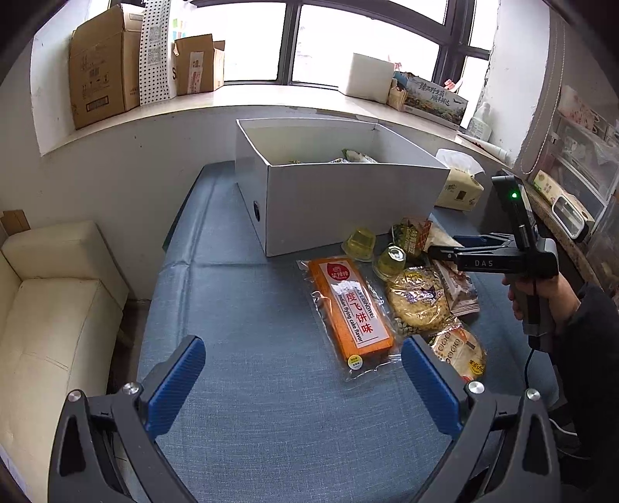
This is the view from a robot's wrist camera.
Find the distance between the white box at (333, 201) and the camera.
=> It's about 0.26 m away.
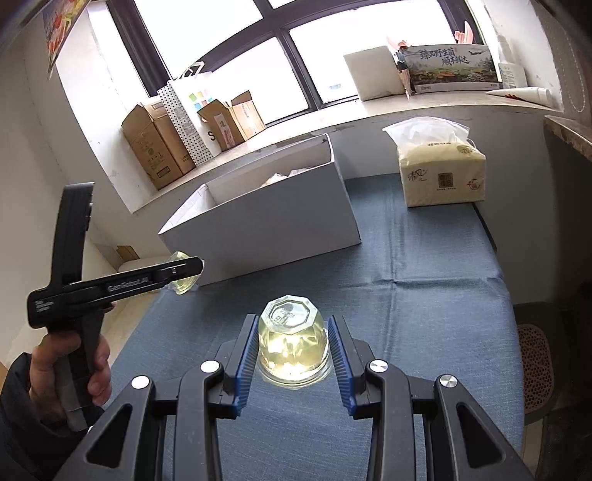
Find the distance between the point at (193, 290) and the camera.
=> It's about 0.39 m away.
